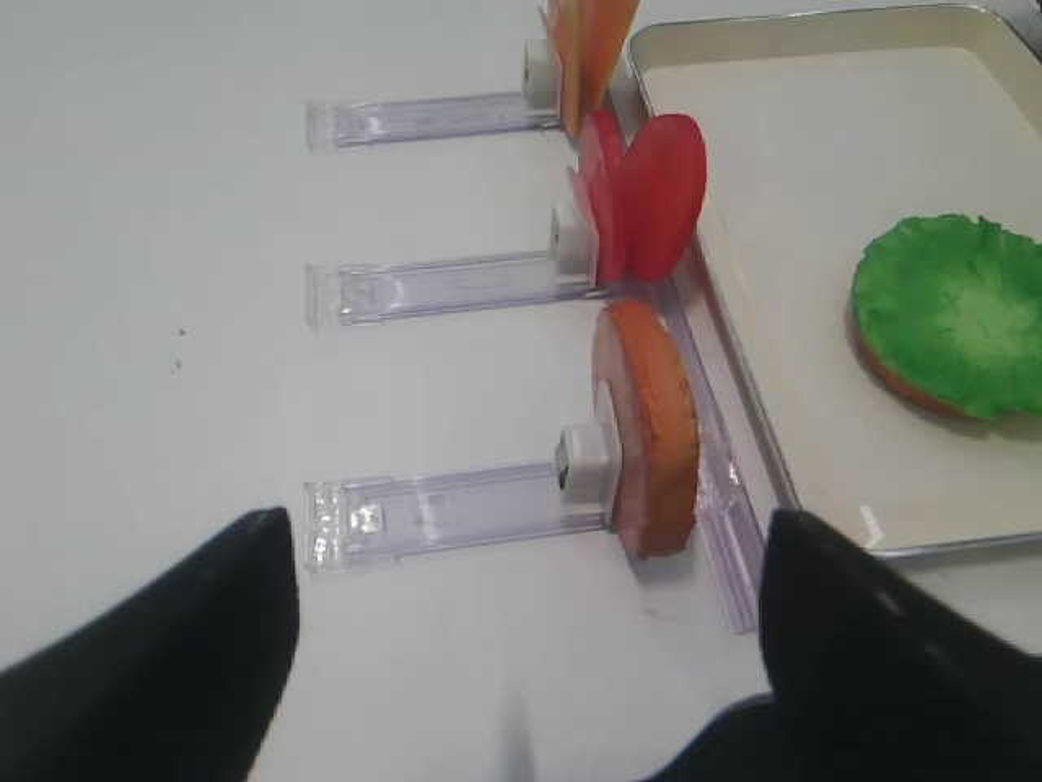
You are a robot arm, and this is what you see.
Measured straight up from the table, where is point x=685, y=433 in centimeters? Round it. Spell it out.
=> Nine centimetres.
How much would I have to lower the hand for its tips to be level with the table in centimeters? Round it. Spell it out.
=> Twenty centimetres.
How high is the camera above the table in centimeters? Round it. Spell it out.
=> Thirty-two centimetres.
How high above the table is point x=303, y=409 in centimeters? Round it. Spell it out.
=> Zero centimetres.
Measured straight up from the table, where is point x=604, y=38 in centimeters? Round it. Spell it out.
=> Seven centimetres.
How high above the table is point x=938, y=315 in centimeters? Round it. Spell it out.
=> Two centimetres.
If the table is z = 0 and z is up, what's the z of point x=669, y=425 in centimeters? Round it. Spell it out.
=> Nine centimetres.
